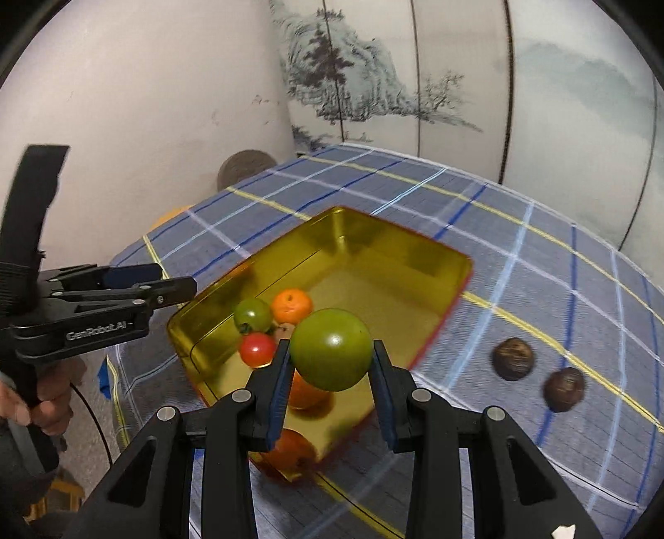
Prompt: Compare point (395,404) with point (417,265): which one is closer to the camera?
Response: Point (395,404) is nearer the lens.

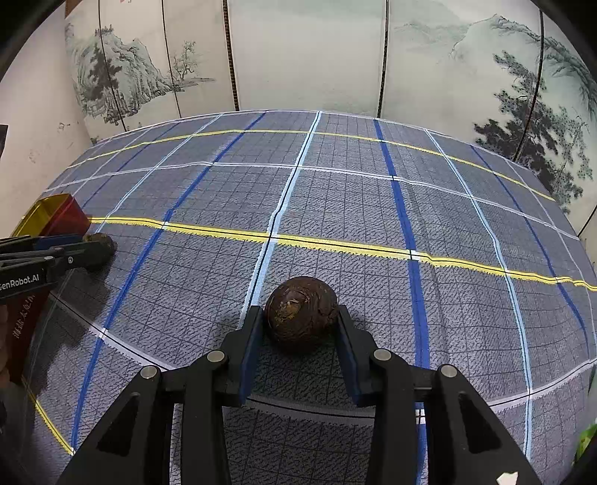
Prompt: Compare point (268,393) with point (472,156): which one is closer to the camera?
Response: Point (268,393) is nearer the lens.

